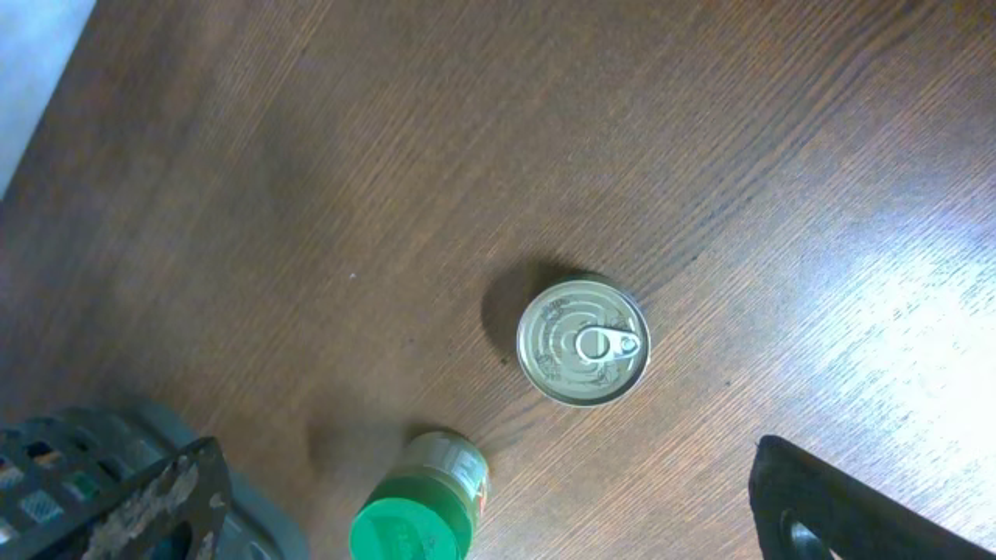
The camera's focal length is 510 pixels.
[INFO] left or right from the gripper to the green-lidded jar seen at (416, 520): left
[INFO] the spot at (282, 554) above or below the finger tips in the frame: below
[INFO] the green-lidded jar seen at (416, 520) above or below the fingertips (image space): below
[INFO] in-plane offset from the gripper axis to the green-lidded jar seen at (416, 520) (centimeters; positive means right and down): (-4, +16)
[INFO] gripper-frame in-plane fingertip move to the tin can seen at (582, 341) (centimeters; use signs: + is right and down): (+5, +8)
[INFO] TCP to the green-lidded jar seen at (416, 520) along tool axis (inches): 5
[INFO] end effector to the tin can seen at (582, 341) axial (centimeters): 18
